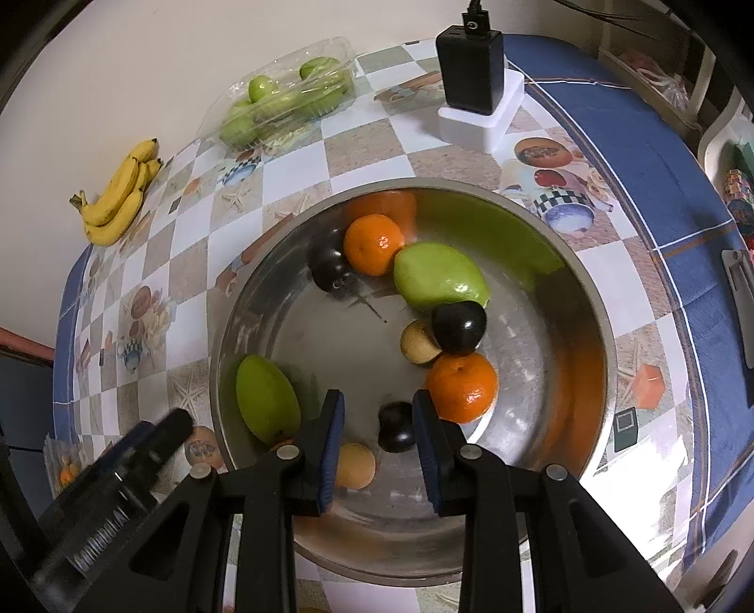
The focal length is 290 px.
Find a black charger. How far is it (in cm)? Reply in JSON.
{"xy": [464, 92], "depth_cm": 15.2}
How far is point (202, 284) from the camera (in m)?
0.23
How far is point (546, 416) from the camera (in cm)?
13.6
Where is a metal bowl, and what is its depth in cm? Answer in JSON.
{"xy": [548, 343], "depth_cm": 14.5}
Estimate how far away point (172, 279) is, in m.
0.25
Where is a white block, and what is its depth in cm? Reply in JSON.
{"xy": [464, 128], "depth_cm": 17.7}
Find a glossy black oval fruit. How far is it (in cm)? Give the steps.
Position in the image: (459, 324)
Edges: (433, 333), (486, 324)
Apparent span = √((486 − 433)² + (333 − 324)²) = 54 px
True span ≈ 2.5 cm
Distance = focal length × true span ÷ apparent span = 290 × 2.5 ÷ 54 = 13.4 cm
